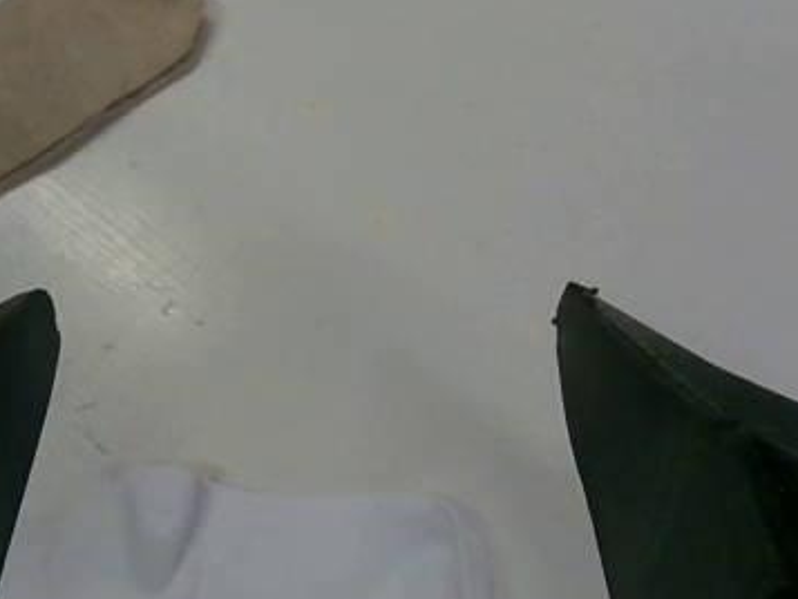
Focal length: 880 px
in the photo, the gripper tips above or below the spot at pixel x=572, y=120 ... Below
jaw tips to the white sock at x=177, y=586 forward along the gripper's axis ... 3 cm
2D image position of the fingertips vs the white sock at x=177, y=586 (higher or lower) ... Higher
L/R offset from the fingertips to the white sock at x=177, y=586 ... Left 6 cm
